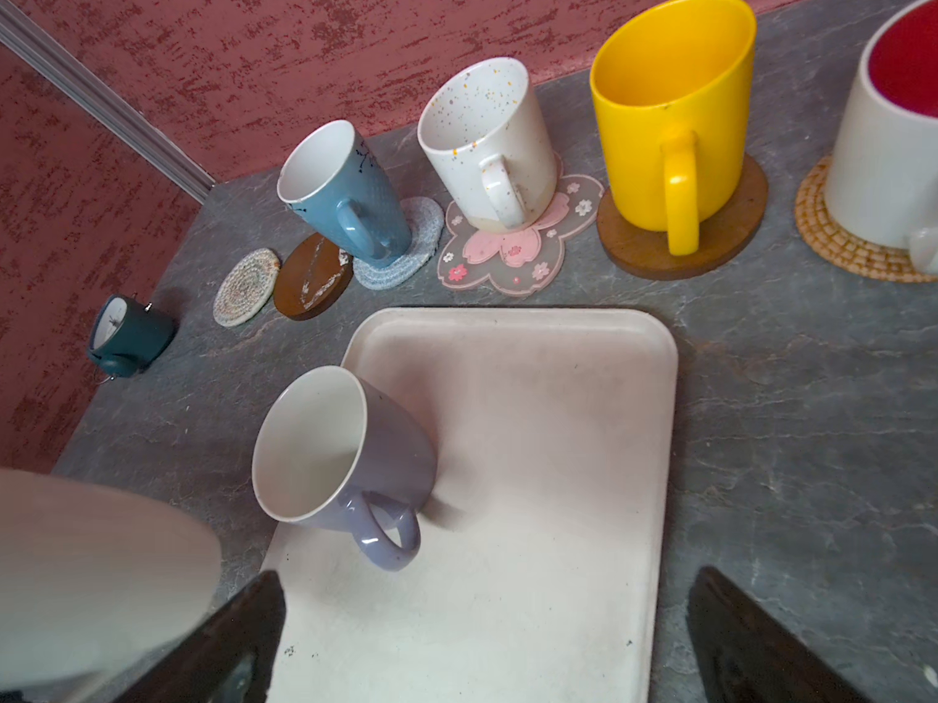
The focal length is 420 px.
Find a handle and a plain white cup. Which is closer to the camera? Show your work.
Handle: pixel (390, 556), depth ≈ 21.8 cm
Plain white cup: pixel (506, 165), depth ≈ 29.4 cm
Depths: 21.8 < 29.4
Closer: handle
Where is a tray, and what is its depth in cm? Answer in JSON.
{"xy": [497, 641], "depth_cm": 23.6}
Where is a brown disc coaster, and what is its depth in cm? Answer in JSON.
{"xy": [637, 250], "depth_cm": 29.4}
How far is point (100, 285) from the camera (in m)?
0.637
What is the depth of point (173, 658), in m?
0.069
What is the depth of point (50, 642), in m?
0.161
